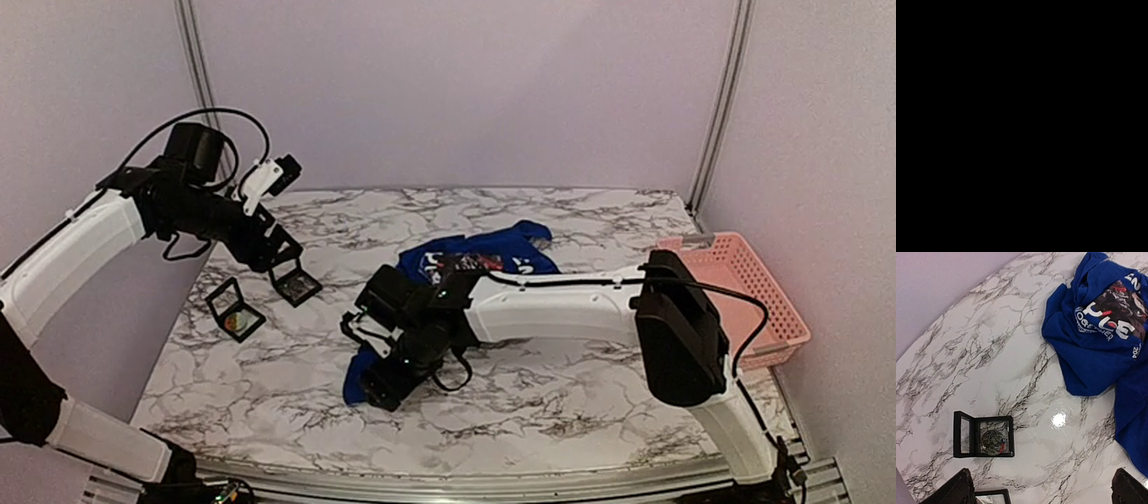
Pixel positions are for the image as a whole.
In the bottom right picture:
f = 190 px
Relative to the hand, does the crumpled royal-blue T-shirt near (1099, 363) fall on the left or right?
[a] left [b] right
[b]
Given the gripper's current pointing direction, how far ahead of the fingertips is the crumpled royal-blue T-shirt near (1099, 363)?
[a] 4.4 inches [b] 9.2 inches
[b]
